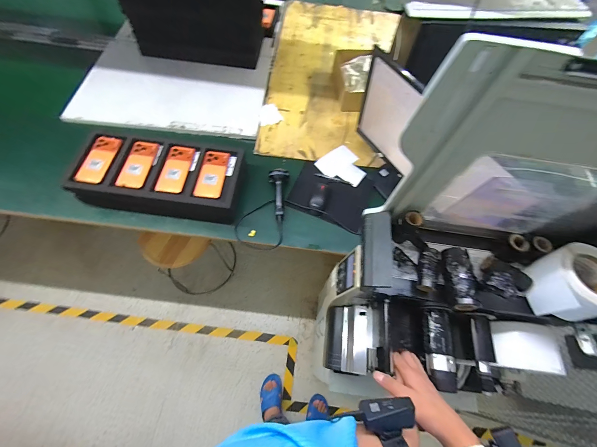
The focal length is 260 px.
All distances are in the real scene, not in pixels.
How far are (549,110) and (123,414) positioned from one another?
1790 mm

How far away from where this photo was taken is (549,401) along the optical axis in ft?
4.16

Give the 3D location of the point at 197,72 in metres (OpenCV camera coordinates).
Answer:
(-0.408, -0.614, 1.061)

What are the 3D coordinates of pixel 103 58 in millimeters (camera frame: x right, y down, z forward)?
(-778, -660, 1043)

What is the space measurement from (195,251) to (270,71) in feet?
2.73

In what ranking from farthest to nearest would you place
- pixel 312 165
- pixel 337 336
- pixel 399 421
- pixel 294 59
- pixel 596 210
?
pixel 294 59 → pixel 312 165 → pixel 337 336 → pixel 596 210 → pixel 399 421

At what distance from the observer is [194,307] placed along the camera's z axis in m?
1.40

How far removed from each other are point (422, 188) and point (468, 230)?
19.5 centimetres

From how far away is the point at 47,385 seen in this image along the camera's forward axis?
128.3 centimetres

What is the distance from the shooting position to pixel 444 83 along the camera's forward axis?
28.4cm

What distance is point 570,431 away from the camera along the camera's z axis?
1.22m

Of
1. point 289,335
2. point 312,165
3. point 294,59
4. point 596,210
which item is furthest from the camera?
point 289,335

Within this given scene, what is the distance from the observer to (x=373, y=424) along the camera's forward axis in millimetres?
344

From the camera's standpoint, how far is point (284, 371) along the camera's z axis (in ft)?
4.27

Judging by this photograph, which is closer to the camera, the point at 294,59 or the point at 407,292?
the point at 407,292

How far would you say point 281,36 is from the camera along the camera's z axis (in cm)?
121.2

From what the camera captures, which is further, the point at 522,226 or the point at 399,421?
the point at 522,226

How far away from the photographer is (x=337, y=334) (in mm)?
677

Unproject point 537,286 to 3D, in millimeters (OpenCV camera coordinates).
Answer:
(452, 119, 495)

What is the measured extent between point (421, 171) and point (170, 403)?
4.910 feet

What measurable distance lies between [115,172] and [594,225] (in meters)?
1.13

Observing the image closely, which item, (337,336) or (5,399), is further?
(5,399)

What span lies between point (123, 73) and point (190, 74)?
0.823 ft
